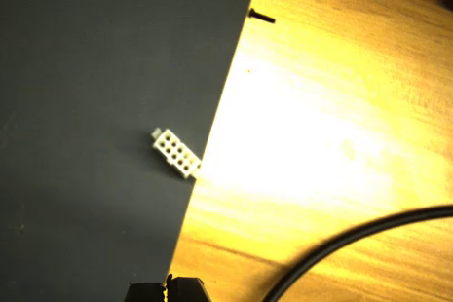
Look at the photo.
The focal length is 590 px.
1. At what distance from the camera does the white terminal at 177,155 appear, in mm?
261
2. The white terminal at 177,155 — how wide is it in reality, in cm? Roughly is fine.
1
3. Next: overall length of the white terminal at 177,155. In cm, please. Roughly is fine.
3
